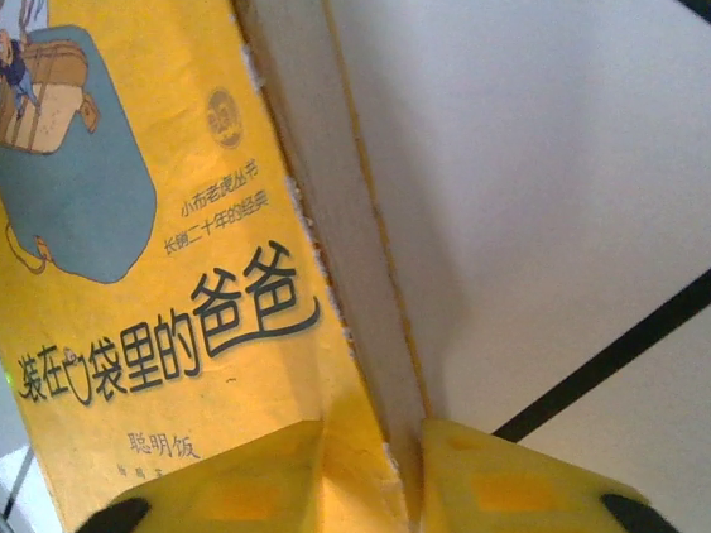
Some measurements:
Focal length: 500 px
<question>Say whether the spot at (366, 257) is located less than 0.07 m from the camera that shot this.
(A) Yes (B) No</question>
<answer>(B) No</answer>
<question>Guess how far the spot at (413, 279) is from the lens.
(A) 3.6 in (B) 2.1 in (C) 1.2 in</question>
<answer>(A) 3.6 in</answer>
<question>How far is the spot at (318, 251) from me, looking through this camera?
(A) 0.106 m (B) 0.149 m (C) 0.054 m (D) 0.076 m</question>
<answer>(D) 0.076 m</answer>
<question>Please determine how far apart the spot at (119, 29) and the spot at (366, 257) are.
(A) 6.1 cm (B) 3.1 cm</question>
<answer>(A) 6.1 cm</answer>
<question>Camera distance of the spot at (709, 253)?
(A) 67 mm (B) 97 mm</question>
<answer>(A) 67 mm</answer>
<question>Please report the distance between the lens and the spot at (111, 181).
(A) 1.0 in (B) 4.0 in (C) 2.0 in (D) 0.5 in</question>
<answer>(B) 4.0 in</answer>
